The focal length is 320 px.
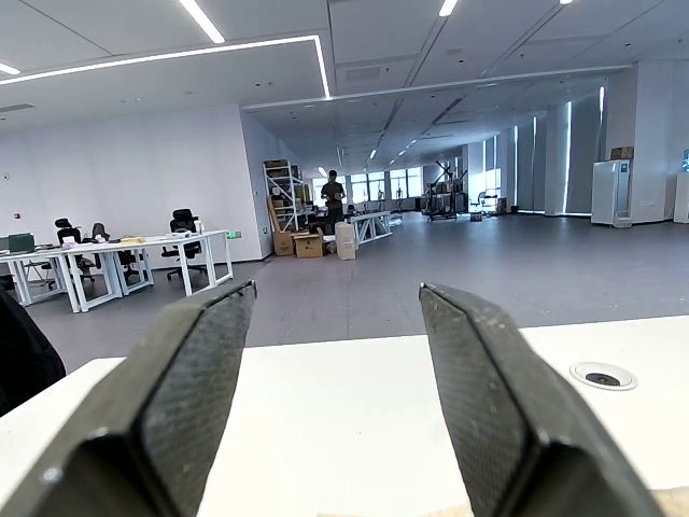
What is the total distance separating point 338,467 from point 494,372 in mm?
254

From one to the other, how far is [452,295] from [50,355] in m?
0.885

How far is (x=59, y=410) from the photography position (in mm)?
387

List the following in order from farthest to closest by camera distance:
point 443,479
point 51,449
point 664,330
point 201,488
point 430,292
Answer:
point 664,330 → point 443,479 → point 430,292 → point 201,488 → point 51,449

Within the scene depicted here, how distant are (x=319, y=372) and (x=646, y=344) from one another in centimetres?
41.0

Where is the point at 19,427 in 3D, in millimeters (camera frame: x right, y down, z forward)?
(-368, 171, 362)

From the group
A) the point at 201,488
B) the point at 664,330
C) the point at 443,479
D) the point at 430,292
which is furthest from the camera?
the point at 664,330

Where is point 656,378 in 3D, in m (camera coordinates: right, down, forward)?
(0.324, 0.107, 0.337)

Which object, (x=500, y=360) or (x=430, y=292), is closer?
(x=500, y=360)

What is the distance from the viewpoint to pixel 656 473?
9.10 inches

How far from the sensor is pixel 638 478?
4.3cm

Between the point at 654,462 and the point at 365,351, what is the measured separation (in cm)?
29.9

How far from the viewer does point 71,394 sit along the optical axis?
0.424 metres

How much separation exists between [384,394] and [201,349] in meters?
0.320

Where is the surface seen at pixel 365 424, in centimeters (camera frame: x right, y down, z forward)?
(2.0, 14.3, 31.4)

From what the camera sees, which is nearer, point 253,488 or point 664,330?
point 253,488

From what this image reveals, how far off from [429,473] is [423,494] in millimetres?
20

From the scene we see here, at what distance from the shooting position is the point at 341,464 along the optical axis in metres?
0.271

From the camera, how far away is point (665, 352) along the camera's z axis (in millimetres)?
382

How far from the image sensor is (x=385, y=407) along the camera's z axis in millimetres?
335

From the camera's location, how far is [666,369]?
0.349 meters

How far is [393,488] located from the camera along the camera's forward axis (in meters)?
0.244

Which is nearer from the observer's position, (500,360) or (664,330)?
(500,360)
